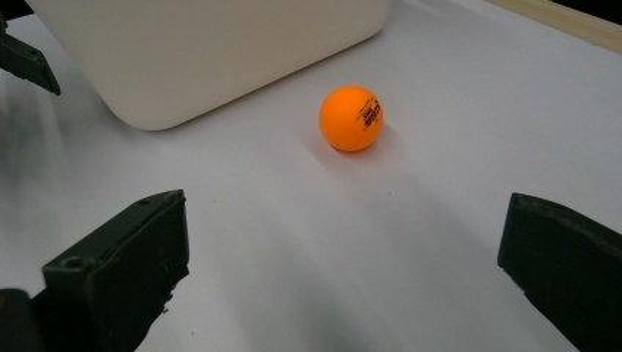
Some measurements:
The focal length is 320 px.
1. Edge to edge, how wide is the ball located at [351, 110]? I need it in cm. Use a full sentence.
The real-world width of the ball located at [351, 110] is close to 3.8 centimetres.
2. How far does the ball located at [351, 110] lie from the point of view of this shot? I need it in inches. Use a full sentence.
The ball located at [351, 110] appears at a camera distance of 7.3 inches.
